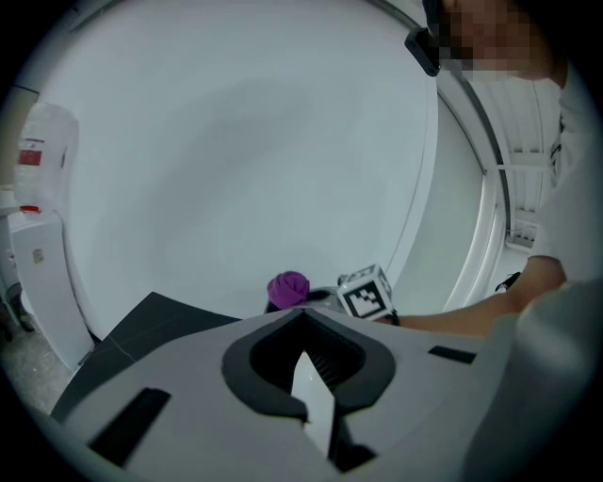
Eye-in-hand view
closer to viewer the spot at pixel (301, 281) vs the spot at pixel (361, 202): spot at pixel (301, 281)
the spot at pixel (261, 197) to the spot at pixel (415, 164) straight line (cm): 60.4
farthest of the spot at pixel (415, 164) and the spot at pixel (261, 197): spot at pixel (415, 164)
